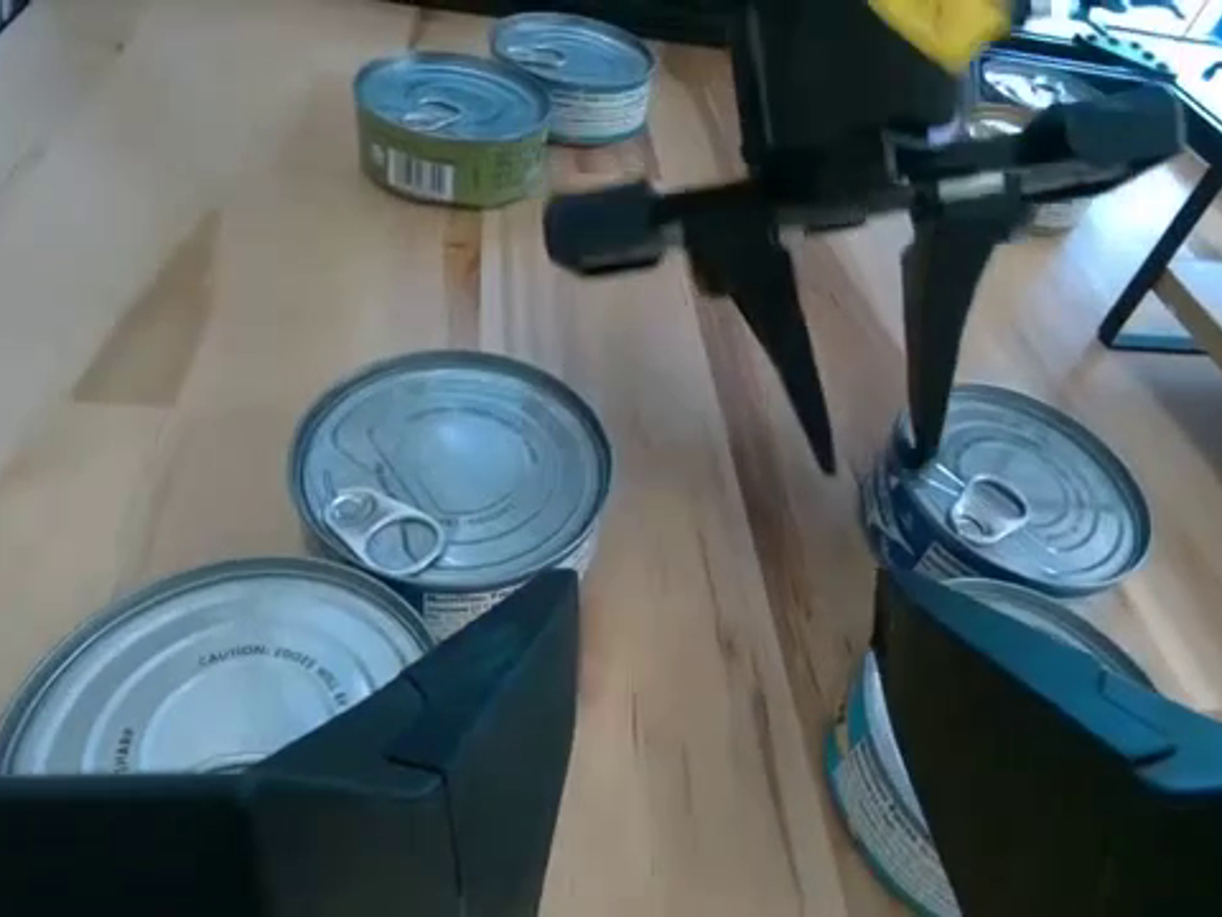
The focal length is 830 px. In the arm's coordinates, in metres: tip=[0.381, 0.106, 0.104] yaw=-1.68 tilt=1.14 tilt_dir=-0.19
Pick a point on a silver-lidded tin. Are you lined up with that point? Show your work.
Silver-lidded tin: at (449, 480)
Where the gripper would land, going straight down: (627, 882)
Offset right in the picture ~ -0.056 m
Offset up in the picture ~ 0.088 m
Picture right, in the arm's axes = (cos(yaw), sin(yaw)) = (cos(-1.68), sin(-1.68)) = (-0.109, -0.994)
Picture up, in the arm's axes = (-sin(yaw), cos(yaw)) = (0.994, -0.109)
Move = offset right * picture right + offset up * picture up = -0.056 * (-0.109, -0.994) + 0.088 * (0.994, -0.109) = (0.094, 0.046) m
New position = tip + move = (0.381, 0.106) + (0.094, 0.046) = (0.475, 0.152) m
Length of the move = sqrt(0.094**2 + 0.046**2) = 0.105 m
Lined up (within 0.02 m)? 0.105 >= 0.02, so no
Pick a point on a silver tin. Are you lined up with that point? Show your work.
Silver tin: at (1019, 510)
Where the gripper would land, going straight down: (627, 882)
Offset right in the picture ~ 0.114 m
Offset up in the picture ~ 0.103 m
Picture right, in the arm's axes = (cos(yaw), sin(yaw)) = (cos(-1.68), sin(-1.68)) = (-0.109, -0.994)
Picture up, in the arm's axes = (-sin(yaw), cos(yaw)) = (0.994, -0.109)
Move = offset right * picture right + offset up * picture up = 0.114 * (-0.109, -0.994) + 0.103 * (0.994, -0.109) = (0.090, -0.125) m
New position = tip + move = (0.381, 0.106) + (0.090, -0.125) = (0.471, -0.019) m
Length of the move = sqrt(0.090**2 + (-0.125)**2) = 0.154 m
Lined up (within 0.02 m)? 0.154 >= 0.02, so no
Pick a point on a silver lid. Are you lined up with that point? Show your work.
Silver lid: at (454, 98)
Where the gripper would land, going straight down: (627, 882)
Offset right in the picture ~ -0.092 m
Offset up in the picture ~ 0.309 m
Picture right, in the arm's axes = (cos(yaw), sin(yaw)) = (cos(-1.68), sin(-1.68)) = (-0.109, -0.994)
Picture up, in the arm's axes = (-sin(yaw), cos(yaw)) = (0.994, -0.109)
Move = offset right * picture right + offset up * picture up = -0.092 * (-0.109, -0.994) + 0.309 * (0.994, -0.109) = (0.317, 0.058) m
New position = tip + move = (0.381, 0.106) + (0.317, 0.058) = (0.698, 0.164) m
Length of the move = sqrt(0.317**2 + 0.058**2) = 0.322 m
Lined up (within 0.02 m)? 0.322 >= 0.02, so no
